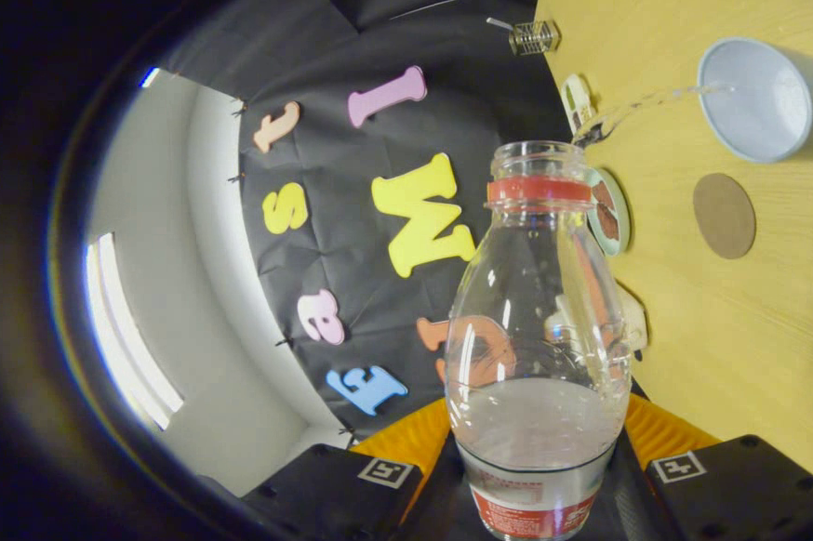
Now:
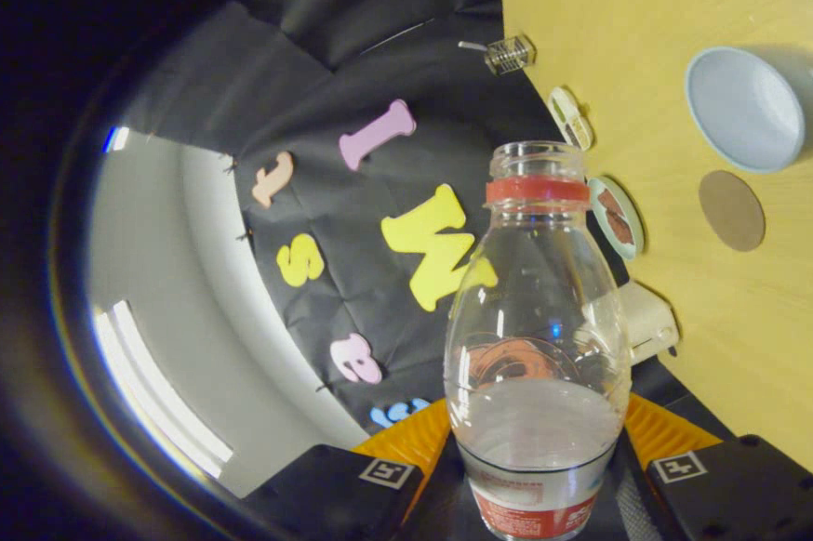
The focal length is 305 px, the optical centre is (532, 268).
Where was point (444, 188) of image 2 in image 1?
[441, 156]
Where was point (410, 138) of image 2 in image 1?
[418, 104]
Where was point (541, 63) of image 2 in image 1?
[563, 50]
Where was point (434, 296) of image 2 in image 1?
[411, 263]
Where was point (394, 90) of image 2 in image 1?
[414, 57]
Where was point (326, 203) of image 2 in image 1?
[322, 156]
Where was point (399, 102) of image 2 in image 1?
[415, 68]
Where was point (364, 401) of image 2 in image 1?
[322, 361]
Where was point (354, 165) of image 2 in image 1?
[358, 123]
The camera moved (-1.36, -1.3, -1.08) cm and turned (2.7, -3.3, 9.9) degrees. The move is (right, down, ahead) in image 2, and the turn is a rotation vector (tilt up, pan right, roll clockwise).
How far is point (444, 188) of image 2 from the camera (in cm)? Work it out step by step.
Match in image 1: (441, 156)
Lens distortion: too large to triangulate
Depth ≈ 81.9 cm
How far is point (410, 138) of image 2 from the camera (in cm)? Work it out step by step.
Match in image 1: (418, 104)
Lens distortion: too large to triangulate
Depth ≈ 78.9 cm
